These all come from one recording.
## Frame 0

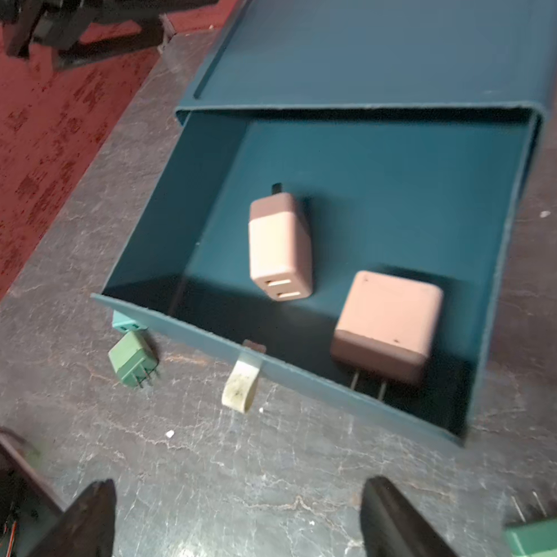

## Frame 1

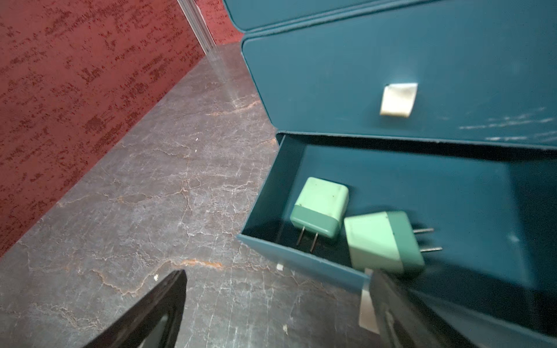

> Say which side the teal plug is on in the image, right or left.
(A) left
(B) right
B
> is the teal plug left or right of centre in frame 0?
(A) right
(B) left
B
